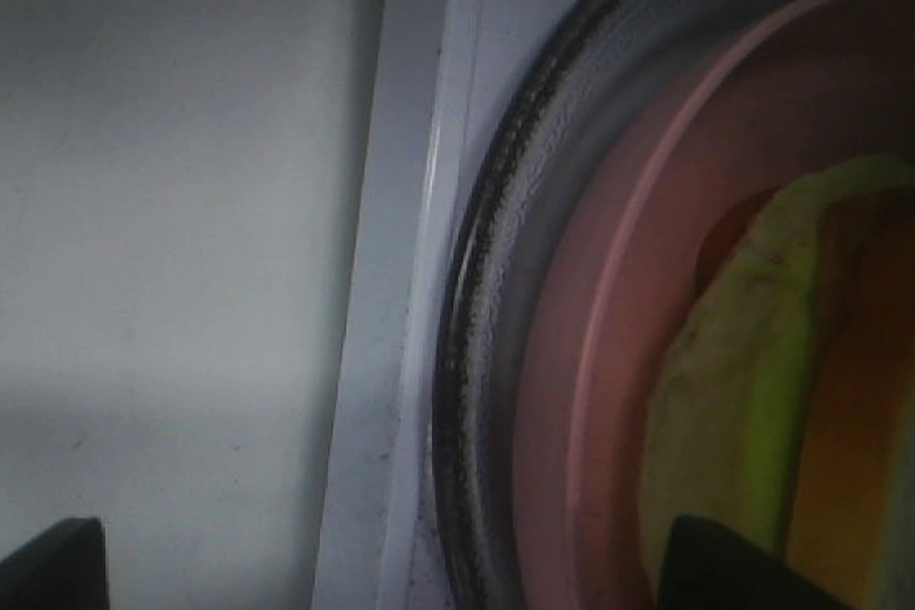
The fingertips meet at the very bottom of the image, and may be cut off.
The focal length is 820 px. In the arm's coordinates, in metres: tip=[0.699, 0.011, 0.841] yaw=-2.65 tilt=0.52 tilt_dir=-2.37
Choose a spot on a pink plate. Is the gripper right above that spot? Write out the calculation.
Pink plate: at (810, 91)
Going straight down, the gripper lands at: (188, 413)
Gap right in the image ≈ 0.134 m
Gap up in the image ≈ 0.078 m
Image right, in the arm's axes = (cos(yaw), sin(yaw)) = (cos(-2.65), sin(-2.65)) = (-0.882, -0.472)
Image up, in the arm's axes = (-sin(yaw), cos(yaw)) = (0.472, -0.882)
Move = gap right × image right + gap up × image up = 0.134 × (-0.882, -0.472) + 0.078 × (0.472, -0.882) = (-0.081, -0.132) m
Target = tip + move = (0.699, 0.011) + (-0.081, -0.132) = (0.618, -0.121) m
Length of the move = √((-0.081)² + (-0.132)²) = 0.155 m
Lined up (within 0.02 m)? 0.155 ≥ 0.02, so no
